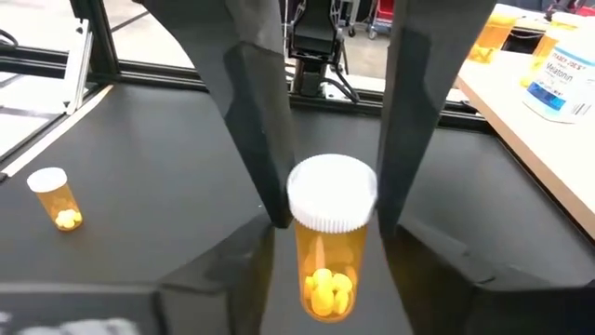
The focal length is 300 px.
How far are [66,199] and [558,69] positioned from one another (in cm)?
47.0

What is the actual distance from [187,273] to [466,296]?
57mm

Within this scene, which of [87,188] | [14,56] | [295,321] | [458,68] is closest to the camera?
[458,68]

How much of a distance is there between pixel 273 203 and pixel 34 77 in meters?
0.646

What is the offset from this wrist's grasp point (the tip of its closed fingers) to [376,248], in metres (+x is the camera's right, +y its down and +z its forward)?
(0.073, 0.069, 0.218)

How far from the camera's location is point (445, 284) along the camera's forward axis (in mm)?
67

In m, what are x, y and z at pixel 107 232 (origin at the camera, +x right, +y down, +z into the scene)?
(-0.193, 0.064, 0.300)

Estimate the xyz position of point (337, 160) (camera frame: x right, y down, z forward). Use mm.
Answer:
(12, -2, 93)

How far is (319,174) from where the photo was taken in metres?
0.088

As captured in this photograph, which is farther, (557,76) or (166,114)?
(166,114)

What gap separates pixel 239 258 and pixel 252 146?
0.029m

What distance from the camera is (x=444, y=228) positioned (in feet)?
1.191

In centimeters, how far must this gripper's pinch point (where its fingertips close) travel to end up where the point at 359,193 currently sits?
3.0

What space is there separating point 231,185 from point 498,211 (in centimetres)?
35.3

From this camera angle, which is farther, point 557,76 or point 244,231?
point 557,76

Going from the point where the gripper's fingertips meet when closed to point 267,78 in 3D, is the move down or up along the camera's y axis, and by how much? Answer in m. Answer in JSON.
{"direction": "up", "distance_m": 0.044}

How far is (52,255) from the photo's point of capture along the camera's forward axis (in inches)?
10.75

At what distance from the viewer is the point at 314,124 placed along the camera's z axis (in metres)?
0.506

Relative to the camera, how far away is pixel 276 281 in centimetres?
28.3

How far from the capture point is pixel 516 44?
251.4cm

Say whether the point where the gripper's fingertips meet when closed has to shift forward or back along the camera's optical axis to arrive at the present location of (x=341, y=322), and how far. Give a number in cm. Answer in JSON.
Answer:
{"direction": "forward", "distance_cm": 15.3}

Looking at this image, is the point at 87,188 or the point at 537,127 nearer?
the point at 537,127

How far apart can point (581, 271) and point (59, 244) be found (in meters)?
0.552

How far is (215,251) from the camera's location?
0.235 ft

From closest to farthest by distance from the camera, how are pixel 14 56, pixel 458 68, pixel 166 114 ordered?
pixel 458 68
pixel 166 114
pixel 14 56

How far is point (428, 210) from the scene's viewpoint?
383 mm

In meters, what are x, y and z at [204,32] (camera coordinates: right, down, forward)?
(-0.021, -0.031, 0.067)
